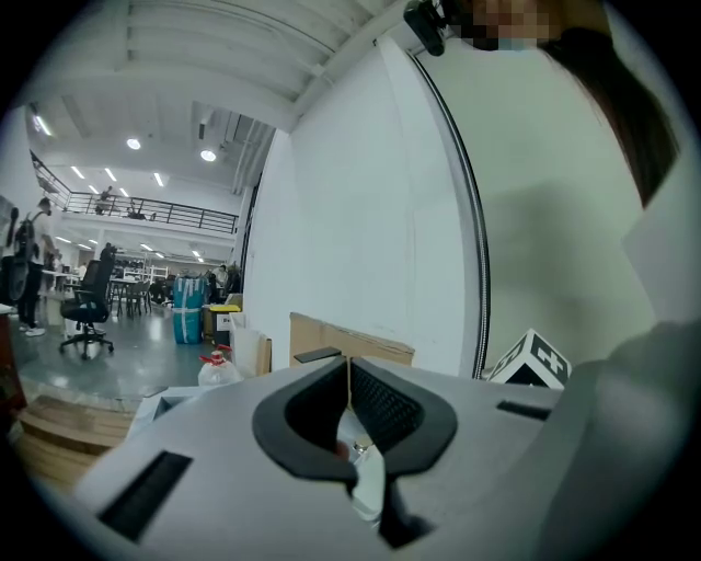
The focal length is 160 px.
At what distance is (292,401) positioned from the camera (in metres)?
0.061

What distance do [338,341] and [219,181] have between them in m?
7.292

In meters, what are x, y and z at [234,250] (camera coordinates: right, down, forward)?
(-4.167, -1.035, 5.233)

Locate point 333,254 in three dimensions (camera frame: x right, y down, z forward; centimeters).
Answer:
(-5.6, -8.1, 54.7)

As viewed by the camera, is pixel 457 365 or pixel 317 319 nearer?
pixel 457 365

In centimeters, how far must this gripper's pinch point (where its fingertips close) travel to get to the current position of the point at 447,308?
21.9

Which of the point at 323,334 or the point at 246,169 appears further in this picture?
the point at 246,169

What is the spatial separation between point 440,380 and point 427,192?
0.346 m

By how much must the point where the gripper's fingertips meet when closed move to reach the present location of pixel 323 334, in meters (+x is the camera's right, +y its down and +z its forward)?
(-0.096, 0.132, 0.417)

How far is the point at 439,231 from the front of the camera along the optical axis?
0.919ft

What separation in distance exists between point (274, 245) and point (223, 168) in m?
6.203

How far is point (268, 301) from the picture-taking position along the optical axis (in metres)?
1.089

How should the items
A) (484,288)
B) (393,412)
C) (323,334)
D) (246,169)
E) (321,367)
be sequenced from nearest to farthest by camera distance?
(393,412), (321,367), (484,288), (323,334), (246,169)

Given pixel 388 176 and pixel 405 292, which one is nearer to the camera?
pixel 405 292

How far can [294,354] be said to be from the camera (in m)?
0.695

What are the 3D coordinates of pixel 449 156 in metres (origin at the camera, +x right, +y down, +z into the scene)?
(0.210, -0.261, 0.271)

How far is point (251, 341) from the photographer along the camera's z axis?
109.9 cm

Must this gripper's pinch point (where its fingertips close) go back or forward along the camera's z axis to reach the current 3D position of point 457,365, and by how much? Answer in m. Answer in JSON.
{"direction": "forward", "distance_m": 0.123}

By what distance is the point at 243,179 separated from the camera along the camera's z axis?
5173mm

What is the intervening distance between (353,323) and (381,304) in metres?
0.112

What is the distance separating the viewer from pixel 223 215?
5141mm

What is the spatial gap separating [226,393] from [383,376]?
79 millimetres

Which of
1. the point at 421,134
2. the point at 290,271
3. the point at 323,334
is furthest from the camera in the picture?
the point at 290,271

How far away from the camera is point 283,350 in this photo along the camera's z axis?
2.736ft

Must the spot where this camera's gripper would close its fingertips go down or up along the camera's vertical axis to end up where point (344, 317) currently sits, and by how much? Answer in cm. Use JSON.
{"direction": "down", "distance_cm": 5.8}

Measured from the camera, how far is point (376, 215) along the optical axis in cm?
41.4

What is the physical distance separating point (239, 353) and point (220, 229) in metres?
6.163
